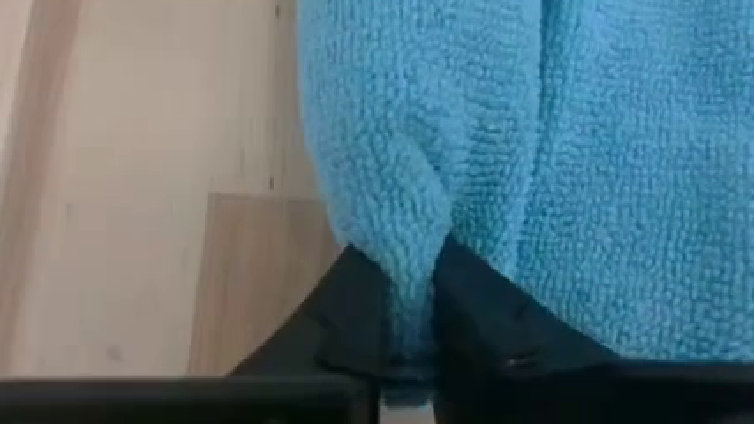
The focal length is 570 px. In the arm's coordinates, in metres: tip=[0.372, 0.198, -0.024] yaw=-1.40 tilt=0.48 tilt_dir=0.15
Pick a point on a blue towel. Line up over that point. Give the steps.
Blue towel: pixel (592, 2)
Where the gripper would land: (388, 253)
Offset right in the picture ≈ 0.046 m
Offset up in the picture ≈ 0.054 m
Picture right, in the arm's axes = (cos(yaw), sin(yaw)) = (cos(-1.40), sin(-1.40)) = (0.170, -0.985)
Picture up, in the arm's axes = (-sin(yaw), cos(yaw)) = (0.985, 0.170)
Move = offset right · picture right + offset up · picture up = 0.046 · (0.170, -0.985) + 0.054 · (0.985, 0.170) = (0.061, -0.036) m
New position = tip + move = (0.372, 0.198) + (0.061, -0.036) = (0.433, 0.162) m
Length of the move = √(0.061² + (-0.036)²) = 0.071 m
Lined up before the move (within 0.02 m)? 0.071 ≥ 0.02, so no
